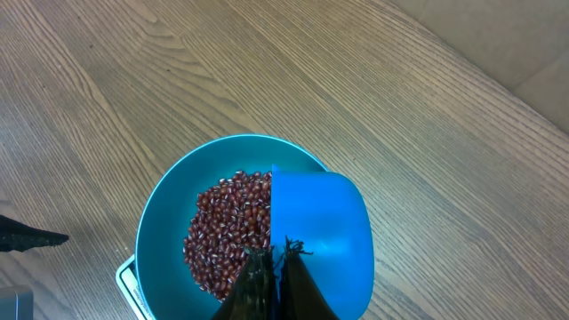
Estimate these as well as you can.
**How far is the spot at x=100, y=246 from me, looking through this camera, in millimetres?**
approx. 321 millimetres

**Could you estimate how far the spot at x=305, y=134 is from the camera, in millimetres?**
approx. 345 millimetres

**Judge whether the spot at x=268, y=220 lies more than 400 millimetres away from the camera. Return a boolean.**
false

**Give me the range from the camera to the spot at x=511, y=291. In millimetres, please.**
approx. 284 millimetres

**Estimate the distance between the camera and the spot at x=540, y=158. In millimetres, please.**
approx. 320 millimetres

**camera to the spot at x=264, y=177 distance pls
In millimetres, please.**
approx. 278 millimetres

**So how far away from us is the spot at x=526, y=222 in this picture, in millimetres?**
approx. 301 millimetres

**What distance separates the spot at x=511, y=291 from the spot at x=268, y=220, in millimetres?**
approx. 252 millimetres

